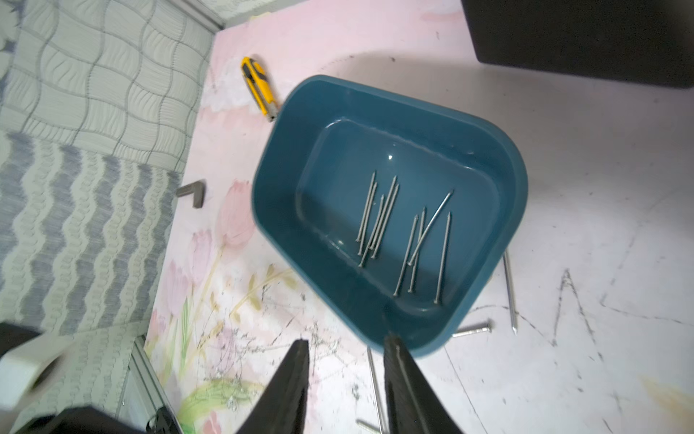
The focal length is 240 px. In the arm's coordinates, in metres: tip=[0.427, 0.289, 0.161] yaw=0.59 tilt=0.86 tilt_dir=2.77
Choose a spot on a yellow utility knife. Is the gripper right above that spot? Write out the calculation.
Yellow utility knife: at (254, 74)
Spot straight below the gripper: (434, 306)
Offset right in the image ~ -0.256 m
Offset up in the image ~ 0.315 m
Image right, in the arm's axes = (cos(yaw), sin(yaw)) = (cos(0.59), sin(0.59)) = (0.831, 0.556)
Image up, in the arm's axes = (-sin(yaw), cos(yaw)) = (-0.556, 0.831)
Move = offset right * image right + offset up * image up = -0.256 * (0.831, 0.556) + 0.315 * (-0.556, 0.831) = (-0.388, 0.119) m
Target = tip + move = (0.427, 0.289) + (-0.388, 0.119) = (0.039, 0.408) m
Distance to move = sqrt((-0.388)**2 + 0.119**2) = 0.406 m
Lined up (within 0.02 m)? 0.406 >= 0.02, so no
